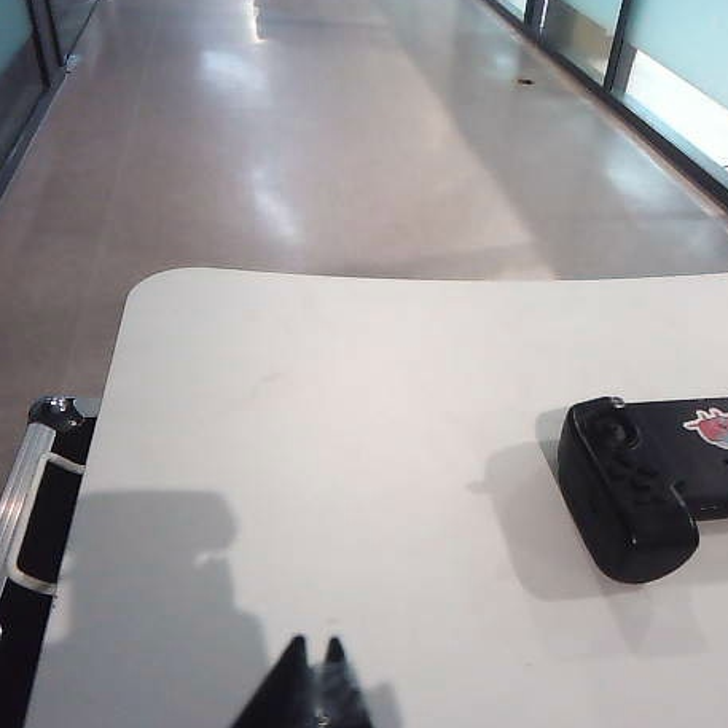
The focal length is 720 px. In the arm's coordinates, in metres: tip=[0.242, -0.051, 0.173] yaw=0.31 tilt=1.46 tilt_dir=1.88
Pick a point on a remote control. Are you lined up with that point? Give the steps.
Remote control: pixel (703, 475)
Spot straight below the gripper: below the picture
Gap right in the picture ≈ 0.183 m
Gap up in the picture ≈ 0.239 m
Picture right, in the arm's axes = (cos(yaw), sin(yaw)) = (cos(0.31), sin(0.31)) = (0.952, 0.305)
Picture up, in the arm's axes = (-sin(yaw), cos(yaw)) = (-0.305, 0.952)
Move = gap right × picture right + gap up × picture up = 0.183 × (0.952, 0.305) + 0.239 × (-0.305, 0.952) = (0.101, 0.283) m
New position = tip + move = (0.242, -0.051) + (0.101, 0.283) = (0.343, 0.232) m
Distance to move = √(0.101² + 0.283²) = 0.300 m
Lined up (within 0.02 m)? 0.300 ≥ 0.02, so no
